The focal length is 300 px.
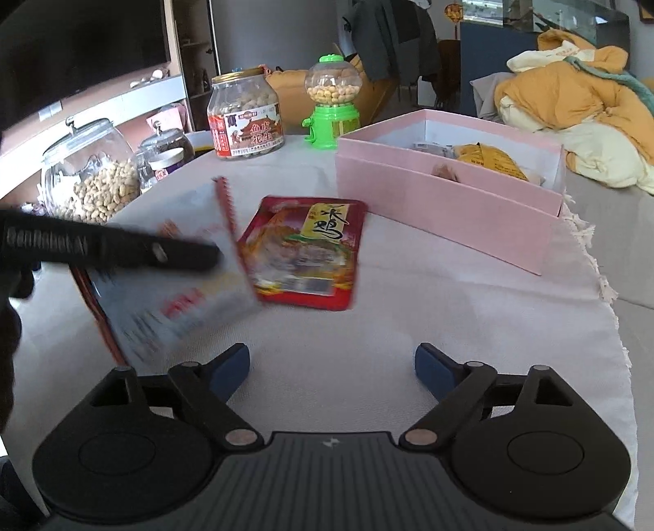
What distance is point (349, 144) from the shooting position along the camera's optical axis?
24.8 cm

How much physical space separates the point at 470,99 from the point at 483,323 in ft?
4.967

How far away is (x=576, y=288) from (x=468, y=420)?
0.194 meters

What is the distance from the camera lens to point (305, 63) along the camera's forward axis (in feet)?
10.946

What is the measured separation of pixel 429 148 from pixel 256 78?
28.7cm

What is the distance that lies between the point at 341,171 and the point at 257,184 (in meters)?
0.127

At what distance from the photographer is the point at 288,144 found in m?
0.469

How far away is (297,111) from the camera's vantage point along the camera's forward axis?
4.919 ft

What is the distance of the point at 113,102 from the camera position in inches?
54.39

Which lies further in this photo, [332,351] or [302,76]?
[302,76]

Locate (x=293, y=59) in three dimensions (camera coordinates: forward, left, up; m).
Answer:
(3.143, 0.479, 2.726)

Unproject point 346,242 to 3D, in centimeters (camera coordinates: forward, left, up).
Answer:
(22.0, -1.1, 2.3)

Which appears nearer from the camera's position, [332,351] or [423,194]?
[332,351]

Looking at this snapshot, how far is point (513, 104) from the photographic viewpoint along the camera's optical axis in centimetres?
75.4

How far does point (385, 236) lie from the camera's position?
244mm

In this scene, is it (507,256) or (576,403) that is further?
(507,256)

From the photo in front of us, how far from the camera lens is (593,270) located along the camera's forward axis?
7.46 inches

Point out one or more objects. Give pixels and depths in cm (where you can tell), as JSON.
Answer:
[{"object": "pink box", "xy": [442, 204], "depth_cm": 22.0}, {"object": "red snack packet", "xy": [305, 257], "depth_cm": 21.1}, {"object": "yellow packet", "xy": [489, 159], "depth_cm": 25.7}, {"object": "red label", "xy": [220, 136], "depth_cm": 41.6}, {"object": "green candy dispenser", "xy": [333, 106], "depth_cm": 40.3}, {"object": "orange coat", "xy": [572, 102]}]
